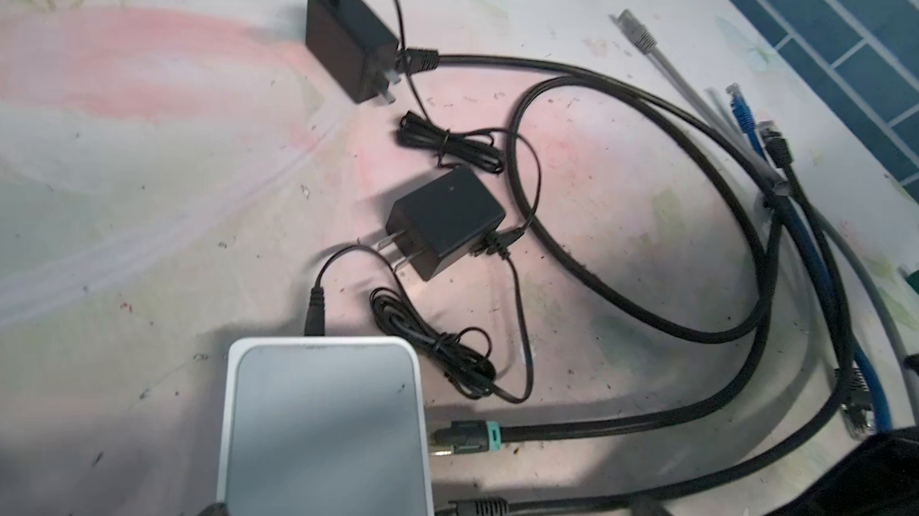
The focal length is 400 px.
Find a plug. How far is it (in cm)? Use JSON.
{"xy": [353, 43], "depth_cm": 21.5}
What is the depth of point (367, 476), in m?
0.139
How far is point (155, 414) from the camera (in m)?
0.147
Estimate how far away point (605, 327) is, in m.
0.229
